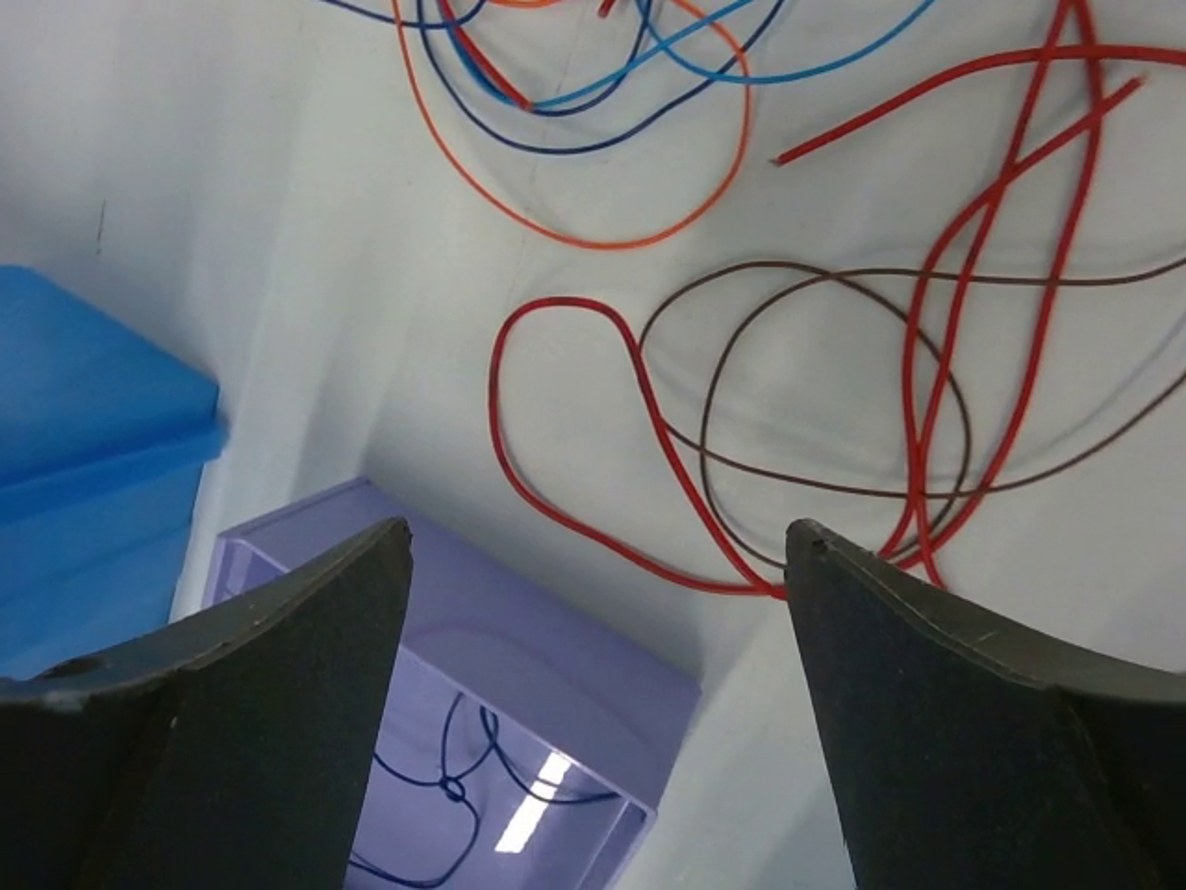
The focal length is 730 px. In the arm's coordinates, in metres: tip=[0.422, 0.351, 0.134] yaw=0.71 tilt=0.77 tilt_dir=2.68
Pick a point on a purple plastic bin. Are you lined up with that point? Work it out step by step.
Purple plastic bin: at (595, 712)
Where the gripper would land if lowered straight down: (712, 440)
Offset right in the image ~ -0.027 m
Offset up in the image ~ -0.085 m
Image right, in the arm's axes = (cos(yaw), sin(yaw)) = (cos(0.71), sin(0.71)) = (0.758, 0.652)
Image up, in the arm's axes = (-sin(yaw), cos(yaw)) = (-0.652, 0.758)
Move = offset right * image right + offset up * image up = -0.027 * (0.758, 0.652) + (-0.085) * (-0.652, 0.758) = (0.035, -0.082) m
New position = tip + move = (0.422, 0.351) + (0.035, -0.082) = (0.457, 0.269) m
Distance to move = sqrt(0.035**2 + (-0.082)**2) = 0.089 m
Lined up (within 0.02 m)? 0.089 >= 0.02, so no
